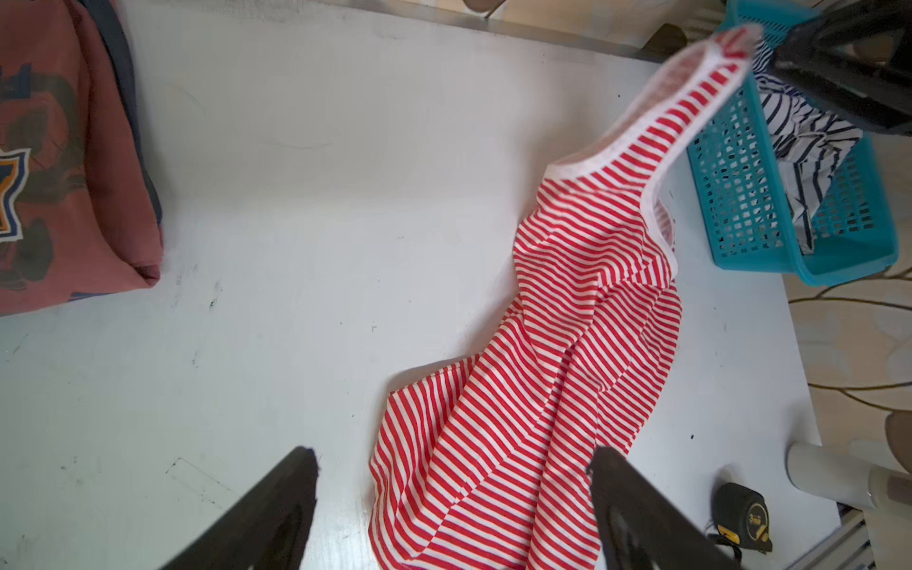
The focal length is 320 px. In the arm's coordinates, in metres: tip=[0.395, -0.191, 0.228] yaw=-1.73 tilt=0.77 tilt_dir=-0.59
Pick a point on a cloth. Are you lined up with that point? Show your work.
Cloth: pixel (489, 438)
Spot straight below the gripper: (368, 394)
Gap right in the image ≈ 0.113 m
Gap up in the image ≈ -0.041 m
Image right, in the arm's axes = (cos(yaw), sin(yaw)) = (cos(-1.73), sin(-1.73)) = (-0.159, -0.987)
Image up, in the arm's axes = (-sin(yaw), cos(yaw)) = (0.987, -0.159)
Move = gap right × image right + gap up × image up = 0.113 × (-0.159, -0.987) + (-0.041) × (0.987, -0.159) = (-0.058, -0.105) m
Goal = tip + move = (0.395, -0.191) + (-0.058, -0.105) = (0.337, -0.296) m
Length of the move = √((-0.058)² + (-0.105)²) = 0.120 m
Lined up (within 0.02 m)? 0.120 ≥ 0.02, so no
